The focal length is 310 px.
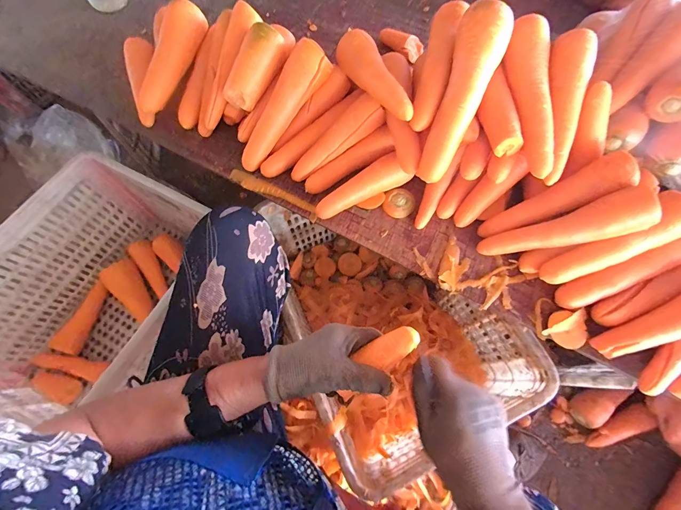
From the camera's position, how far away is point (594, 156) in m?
0.43

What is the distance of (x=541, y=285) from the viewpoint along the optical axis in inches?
18.37

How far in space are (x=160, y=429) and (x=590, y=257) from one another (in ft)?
1.83

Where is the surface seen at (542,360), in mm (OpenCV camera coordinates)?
(314, 165, 479)

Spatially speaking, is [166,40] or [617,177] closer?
[617,177]

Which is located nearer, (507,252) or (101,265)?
(507,252)

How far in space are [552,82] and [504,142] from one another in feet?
0.35

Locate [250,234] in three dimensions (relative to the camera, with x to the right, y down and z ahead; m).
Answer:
(-0.119, -0.027, 0.404)

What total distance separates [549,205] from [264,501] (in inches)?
19.63

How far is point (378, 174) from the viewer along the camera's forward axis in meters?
0.49

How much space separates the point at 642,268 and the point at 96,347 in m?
1.07

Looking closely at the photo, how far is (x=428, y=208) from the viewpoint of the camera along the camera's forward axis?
49.5 centimetres

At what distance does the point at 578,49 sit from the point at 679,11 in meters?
0.16

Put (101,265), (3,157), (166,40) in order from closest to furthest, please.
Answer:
(166,40), (101,265), (3,157)

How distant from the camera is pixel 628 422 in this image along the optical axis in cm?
66.7

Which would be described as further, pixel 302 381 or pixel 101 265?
pixel 101 265

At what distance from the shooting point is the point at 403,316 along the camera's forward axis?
71.8 centimetres

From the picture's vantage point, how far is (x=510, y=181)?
1.538 ft

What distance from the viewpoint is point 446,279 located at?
46.9 cm

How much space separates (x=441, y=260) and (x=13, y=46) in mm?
968

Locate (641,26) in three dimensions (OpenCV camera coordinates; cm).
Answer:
(42.5, -32.2, 43.5)

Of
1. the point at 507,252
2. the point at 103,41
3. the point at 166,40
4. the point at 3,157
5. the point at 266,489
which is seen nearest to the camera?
the point at 266,489

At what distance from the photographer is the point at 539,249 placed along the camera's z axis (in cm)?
45.3
